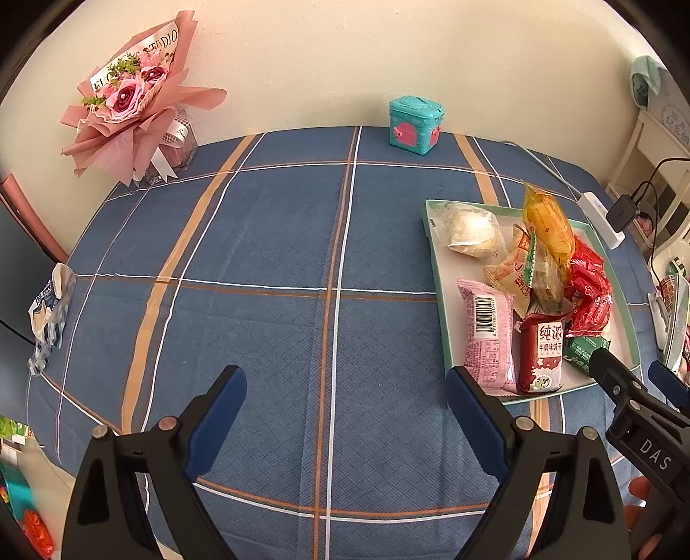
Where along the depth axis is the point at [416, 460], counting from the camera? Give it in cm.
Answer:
About 18.3 cm
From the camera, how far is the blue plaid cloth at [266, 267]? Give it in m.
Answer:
About 0.289 m
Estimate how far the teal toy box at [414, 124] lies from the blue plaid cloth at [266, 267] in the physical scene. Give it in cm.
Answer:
About 31.6 cm
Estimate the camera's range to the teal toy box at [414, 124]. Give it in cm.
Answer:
About 34.4 cm
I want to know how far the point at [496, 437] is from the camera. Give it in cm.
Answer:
About 6.3 cm
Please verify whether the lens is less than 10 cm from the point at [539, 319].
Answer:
No
